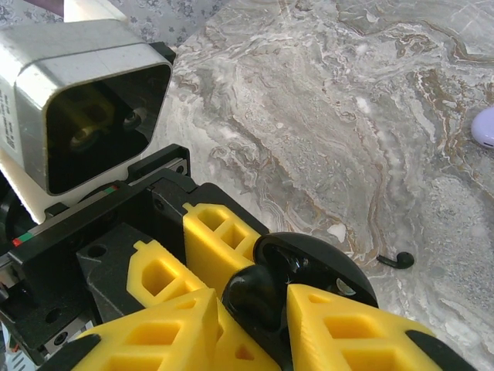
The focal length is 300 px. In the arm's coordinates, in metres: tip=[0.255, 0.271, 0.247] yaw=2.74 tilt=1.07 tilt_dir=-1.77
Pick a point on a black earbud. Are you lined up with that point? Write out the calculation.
Black earbud: at (405, 260)
Spot straight below the gripper: (255, 302)
Offset right in the image ~ 0.076 m
Offset up in the image ~ 0.076 m
Image right, in the arm's axes = (cos(yaw), sin(yaw)) = (cos(2.74), sin(2.74)) = (-0.920, 0.391)
Image up, in the arm's axes = (-sin(yaw), cos(yaw)) = (-0.391, -0.920)
Move = offset right * image right + offset up * image up = 0.076 * (-0.920, 0.391) + 0.076 * (-0.391, -0.920) = (-0.100, -0.040) m
New position = tip + move = (0.255, 0.271) + (-0.100, -0.040) = (0.155, 0.231) m
Length of the move = sqrt((-0.100)**2 + (-0.040)**2) = 0.108 m
Lined up (within 0.02 m)? 0.108 >= 0.02, so no
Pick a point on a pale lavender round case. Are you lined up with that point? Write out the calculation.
Pale lavender round case: at (479, 134)
Spot straight below the gripper: (255, 302)
Offset right in the image ~ 0.179 m
Offset up in the image ~ 0.191 m
Image right, in the arm's axes = (cos(yaw), sin(yaw)) = (cos(2.74), sin(2.74)) = (-0.920, 0.391)
Image up, in the arm's axes = (-sin(yaw), cos(yaw)) = (-0.391, -0.920)
Move = offset right * image right + offset up * image up = 0.179 * (-0.920, 0.391) + 0.191 * (-0.391, -0.920) = (-0.239, -0.106) m
New position = tip + move = (0.255, 0.271) + (-0.239, -0.106) = (0.016, 0.165) m
Length of the move = sqrt((-0.239)**2 + (-0.106)**2) = 0.261 m
Lined up (within 0.02 m)? 0.261 >= 0.02, so no
